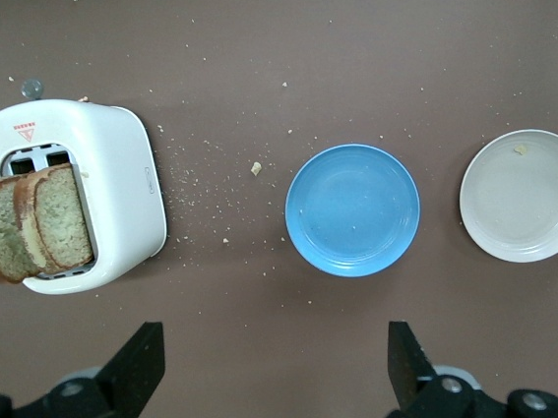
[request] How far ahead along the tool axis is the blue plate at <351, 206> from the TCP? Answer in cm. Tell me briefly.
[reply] Approximately 41 cm.
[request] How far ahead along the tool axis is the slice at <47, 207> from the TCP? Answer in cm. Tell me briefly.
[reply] Approximately 21 cm.
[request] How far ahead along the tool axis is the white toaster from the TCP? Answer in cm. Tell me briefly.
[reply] Approximately 26 cm.
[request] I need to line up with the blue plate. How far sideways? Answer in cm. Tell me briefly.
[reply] Probably 9 cm right.
